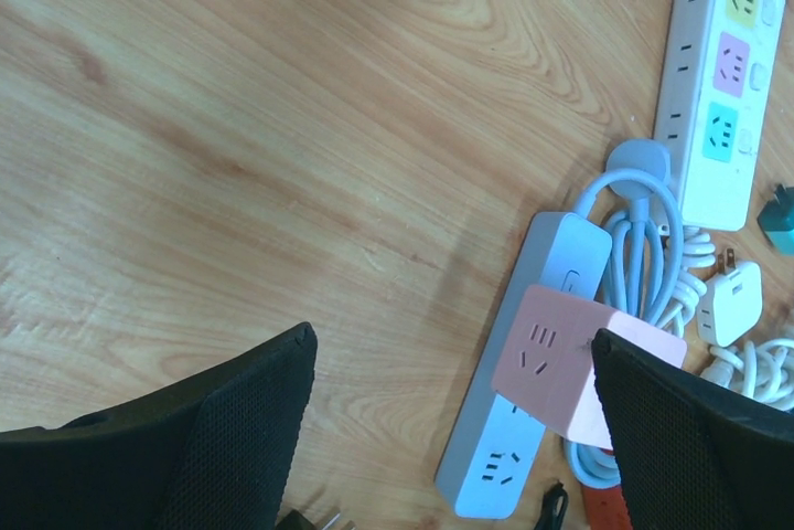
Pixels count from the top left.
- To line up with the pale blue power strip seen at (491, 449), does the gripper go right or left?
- right
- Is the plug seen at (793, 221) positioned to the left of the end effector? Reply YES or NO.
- NO
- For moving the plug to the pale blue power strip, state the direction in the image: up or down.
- down
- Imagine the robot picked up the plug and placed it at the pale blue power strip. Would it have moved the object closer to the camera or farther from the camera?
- closer
